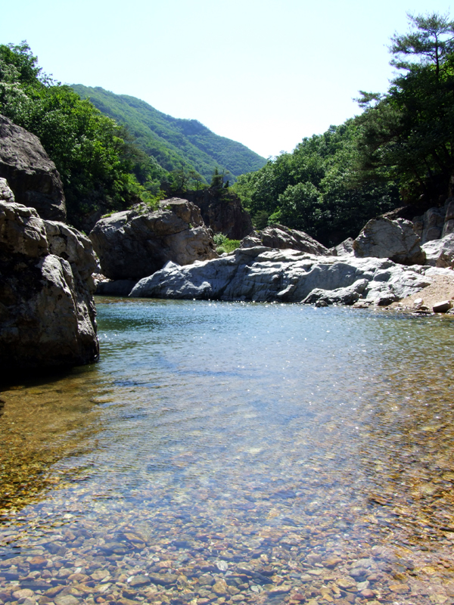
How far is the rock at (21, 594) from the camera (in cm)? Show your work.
Edge pixels: (12, 594), (34, 592)
Physical size ≈ 11.4 cm
Size in pixels = √((34 - 12)² + (594 - 592)²) = 22 px
Focal length ≈ 440 px
Depth = focal length · physical size / size in pixels = 440 · 11.4 / 22 = 228.0 cm
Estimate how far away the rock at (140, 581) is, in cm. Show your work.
Edge pixels: (127, 583), (150, 578)
Physical size ≈ 12.3 cm
Size in pixels = √((150 - 127)² + (583 - 578)²) = 24 px
Depth = focal length · physical size / size in pixels = 440 · 12.3 / 24 = 225.5 cm
